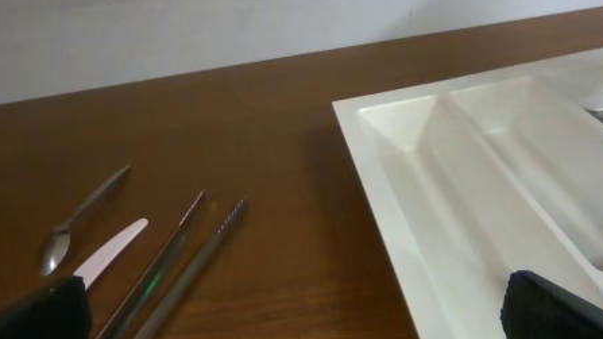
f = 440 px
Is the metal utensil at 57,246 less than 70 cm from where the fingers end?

yep

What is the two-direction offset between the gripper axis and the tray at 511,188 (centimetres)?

right 13.8 cm, then down 8.0 cm

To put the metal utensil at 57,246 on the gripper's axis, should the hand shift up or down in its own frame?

down

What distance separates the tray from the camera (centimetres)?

28.4 cm

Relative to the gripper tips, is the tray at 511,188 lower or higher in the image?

higher

